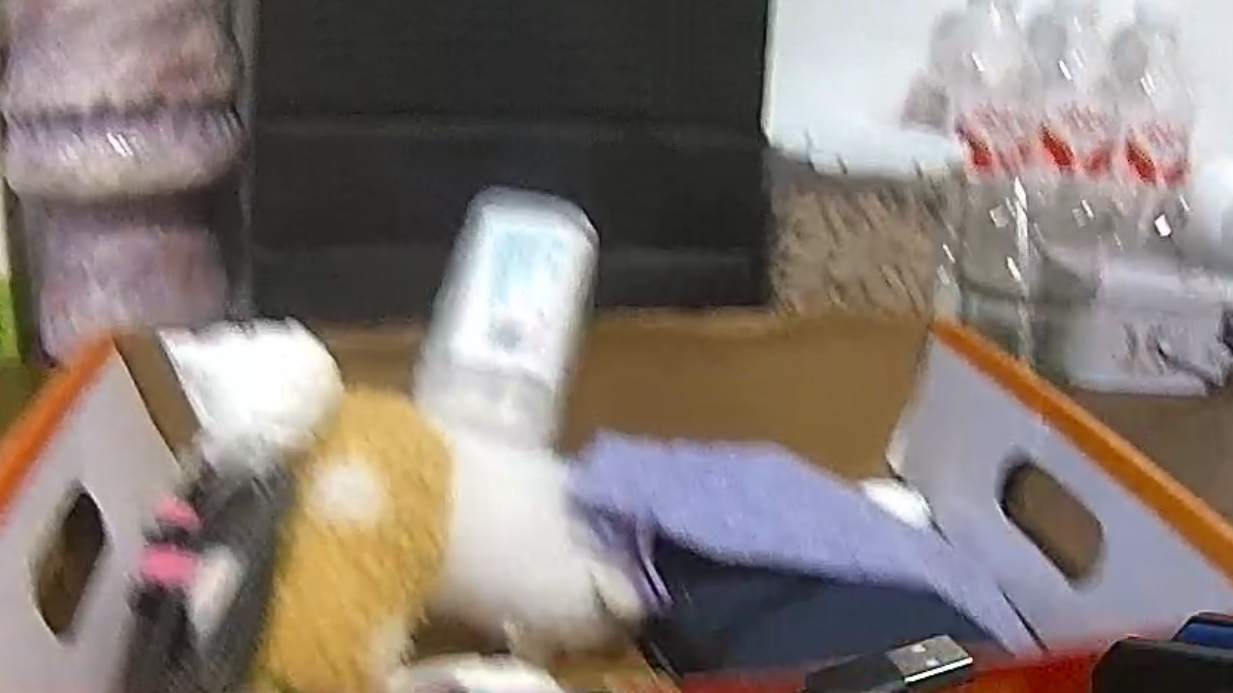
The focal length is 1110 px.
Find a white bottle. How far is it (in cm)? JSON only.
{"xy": [511, 314], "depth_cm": 32.7}
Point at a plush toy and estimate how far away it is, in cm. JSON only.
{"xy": [378, 560], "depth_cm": 27.3}
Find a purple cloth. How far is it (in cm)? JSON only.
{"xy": [774, 516], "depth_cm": 32.1}
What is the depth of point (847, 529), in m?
0.323
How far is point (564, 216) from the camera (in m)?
0.350
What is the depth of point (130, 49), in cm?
44.8
